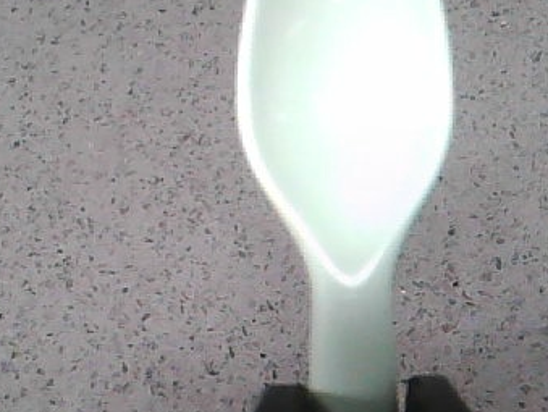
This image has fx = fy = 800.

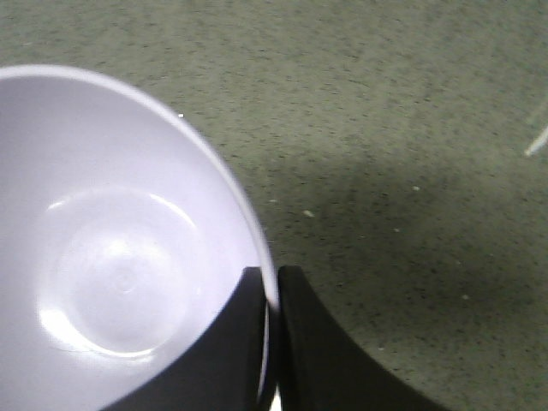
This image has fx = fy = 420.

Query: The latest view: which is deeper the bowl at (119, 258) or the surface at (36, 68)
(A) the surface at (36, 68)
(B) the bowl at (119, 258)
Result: (B) the bowl at (119, 258)
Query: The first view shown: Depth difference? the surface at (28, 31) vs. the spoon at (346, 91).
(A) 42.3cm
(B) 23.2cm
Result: (B) 23.2cm
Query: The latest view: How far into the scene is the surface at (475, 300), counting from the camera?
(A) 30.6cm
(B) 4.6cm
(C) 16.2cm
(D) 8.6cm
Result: (A) 30.6cm
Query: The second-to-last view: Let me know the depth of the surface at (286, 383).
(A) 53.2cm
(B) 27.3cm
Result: (B) 27.3cm
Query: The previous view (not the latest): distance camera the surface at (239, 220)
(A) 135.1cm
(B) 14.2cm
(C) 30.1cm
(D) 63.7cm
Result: (C) 30.1cm
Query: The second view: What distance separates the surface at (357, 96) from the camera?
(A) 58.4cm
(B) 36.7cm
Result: (B) 36.7cm
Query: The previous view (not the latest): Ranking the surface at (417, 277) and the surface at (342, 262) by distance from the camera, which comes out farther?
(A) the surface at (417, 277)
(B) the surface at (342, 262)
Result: (A) the surface at (417, 277)
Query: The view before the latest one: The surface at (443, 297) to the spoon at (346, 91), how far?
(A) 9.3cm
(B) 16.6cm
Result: (B) 16.6cm
